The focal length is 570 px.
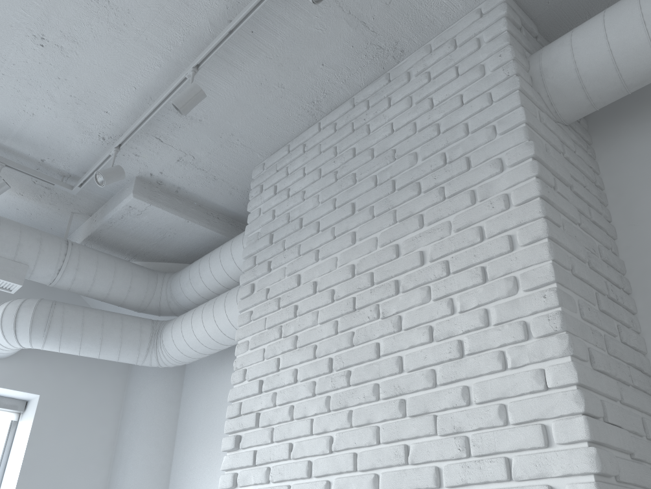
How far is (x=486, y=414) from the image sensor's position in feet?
5.53

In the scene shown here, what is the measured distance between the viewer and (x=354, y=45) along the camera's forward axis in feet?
8.44

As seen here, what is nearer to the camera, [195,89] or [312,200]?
[195,89]

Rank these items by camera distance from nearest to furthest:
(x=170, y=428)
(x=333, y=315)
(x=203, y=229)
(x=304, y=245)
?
1. (x=333, y=315)
2. (x=304, y=245)
3. (x=203, y=229)
4. (x=170, y=428)

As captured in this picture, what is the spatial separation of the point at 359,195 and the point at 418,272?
57 centimetres

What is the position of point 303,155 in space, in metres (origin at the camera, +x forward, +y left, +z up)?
(2.97, 0.11, 0.46)

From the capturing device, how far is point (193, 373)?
13.9 ft

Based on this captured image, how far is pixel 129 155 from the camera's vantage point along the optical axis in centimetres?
330

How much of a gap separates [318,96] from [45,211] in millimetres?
2151

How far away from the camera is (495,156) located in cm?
202

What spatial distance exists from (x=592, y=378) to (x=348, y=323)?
94cm

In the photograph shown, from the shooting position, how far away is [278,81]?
2.77m

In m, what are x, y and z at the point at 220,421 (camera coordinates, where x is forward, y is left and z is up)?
(3.75, 0.69, -1.15)

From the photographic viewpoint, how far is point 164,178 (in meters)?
3.48

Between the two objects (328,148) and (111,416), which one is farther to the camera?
(111,416)

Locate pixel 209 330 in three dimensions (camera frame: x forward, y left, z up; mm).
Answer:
(3370, 681, -504)

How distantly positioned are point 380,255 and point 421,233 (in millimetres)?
199

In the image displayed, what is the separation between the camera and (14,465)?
3746 mm

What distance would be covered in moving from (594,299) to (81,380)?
3537 mm

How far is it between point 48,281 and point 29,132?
940 mm

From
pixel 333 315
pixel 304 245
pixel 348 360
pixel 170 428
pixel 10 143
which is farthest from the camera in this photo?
pixel 170 428

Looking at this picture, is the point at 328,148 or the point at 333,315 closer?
the point at 333,315

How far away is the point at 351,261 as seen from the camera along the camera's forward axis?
2.41 meters
